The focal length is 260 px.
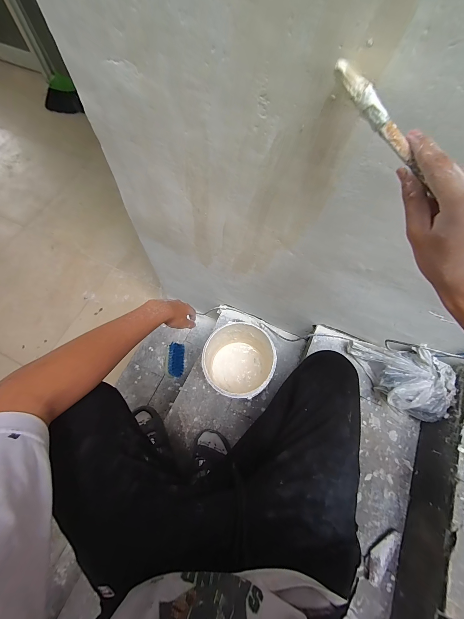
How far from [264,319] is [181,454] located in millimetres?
468

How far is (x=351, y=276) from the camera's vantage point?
504 mm

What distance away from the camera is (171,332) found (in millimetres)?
1056

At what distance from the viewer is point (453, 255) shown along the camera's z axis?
0.213 meters

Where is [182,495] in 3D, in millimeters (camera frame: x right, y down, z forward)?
(-74, 277, 382)

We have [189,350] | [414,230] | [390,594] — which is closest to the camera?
[414,230]

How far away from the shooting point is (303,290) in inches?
24.03

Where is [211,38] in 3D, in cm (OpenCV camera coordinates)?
(-2.3, -29.7, 28.2)

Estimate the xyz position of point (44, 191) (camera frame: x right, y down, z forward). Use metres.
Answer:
(-1.250, -0.782, 1.708)

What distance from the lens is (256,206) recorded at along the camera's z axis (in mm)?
456

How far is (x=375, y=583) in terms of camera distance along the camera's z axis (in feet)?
1.660

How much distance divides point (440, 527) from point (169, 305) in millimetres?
651

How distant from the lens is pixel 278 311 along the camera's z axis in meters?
0.764

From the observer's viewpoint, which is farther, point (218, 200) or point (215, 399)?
point (215, 399)

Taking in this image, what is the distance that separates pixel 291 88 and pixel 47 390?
421 millimetres

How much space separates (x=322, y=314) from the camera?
2.179 ft

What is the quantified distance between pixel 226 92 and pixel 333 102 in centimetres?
13.2

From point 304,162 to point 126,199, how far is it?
44.3cm

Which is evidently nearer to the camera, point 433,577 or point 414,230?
point 414,230

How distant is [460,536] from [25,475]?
667mm

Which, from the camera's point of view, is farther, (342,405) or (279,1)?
(342,405)

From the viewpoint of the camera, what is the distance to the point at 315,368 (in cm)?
53.1

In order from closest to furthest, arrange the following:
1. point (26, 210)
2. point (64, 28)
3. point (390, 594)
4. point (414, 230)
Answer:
point (414, 230)
point (64, 28)
point (390, 594)
point (26, 210)
